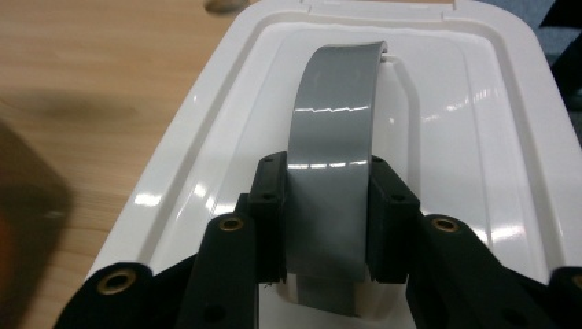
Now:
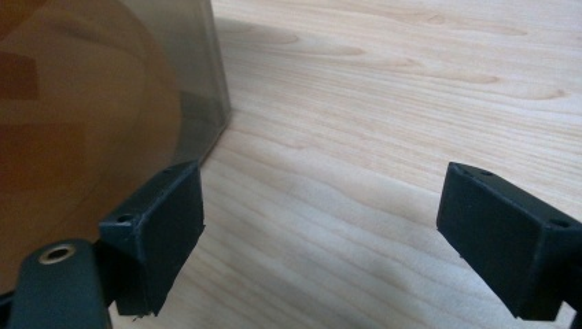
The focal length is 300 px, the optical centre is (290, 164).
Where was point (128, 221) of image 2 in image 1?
on the gripper
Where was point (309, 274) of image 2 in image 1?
out of view
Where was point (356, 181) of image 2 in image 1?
[168, 254]
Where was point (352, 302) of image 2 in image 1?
out of view
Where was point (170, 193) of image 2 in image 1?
on the gripper
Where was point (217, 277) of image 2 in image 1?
out of view
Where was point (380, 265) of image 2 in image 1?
out of view
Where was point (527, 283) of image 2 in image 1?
on the gripper
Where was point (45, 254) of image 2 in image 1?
on the gripper
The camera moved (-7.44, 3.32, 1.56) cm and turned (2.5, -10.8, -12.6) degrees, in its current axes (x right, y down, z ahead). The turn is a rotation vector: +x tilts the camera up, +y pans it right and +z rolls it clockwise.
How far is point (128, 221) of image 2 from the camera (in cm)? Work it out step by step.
In image 1: it moves with the camera, so can't triangulate
Depth by eye ~ 6.2 cm
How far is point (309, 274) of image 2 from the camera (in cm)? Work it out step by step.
In image 1: out of view, so can't triangulate
Depth by eye ~ 12.1 cm
